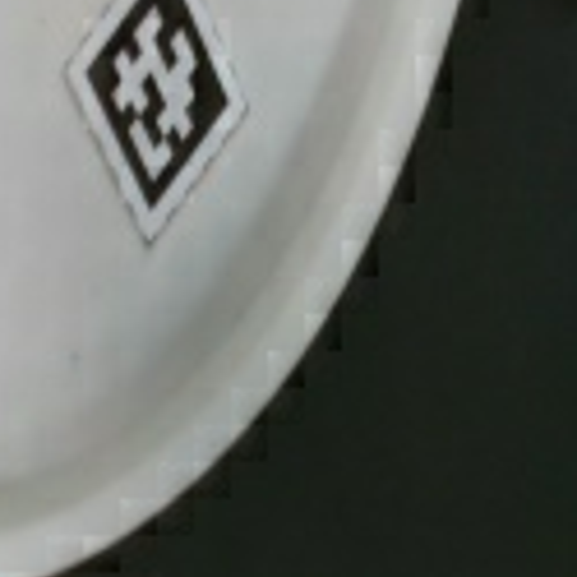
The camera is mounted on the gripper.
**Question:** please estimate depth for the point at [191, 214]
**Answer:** around 0.146 metres

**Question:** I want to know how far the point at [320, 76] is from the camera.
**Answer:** around 0.148 metres

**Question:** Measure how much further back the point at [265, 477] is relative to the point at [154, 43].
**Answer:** around 0.023 metres

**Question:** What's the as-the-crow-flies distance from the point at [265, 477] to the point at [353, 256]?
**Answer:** around 0.034 metres

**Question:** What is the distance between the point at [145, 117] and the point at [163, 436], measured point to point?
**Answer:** around 0.038 metres

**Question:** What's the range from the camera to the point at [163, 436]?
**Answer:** around 0.152 metres

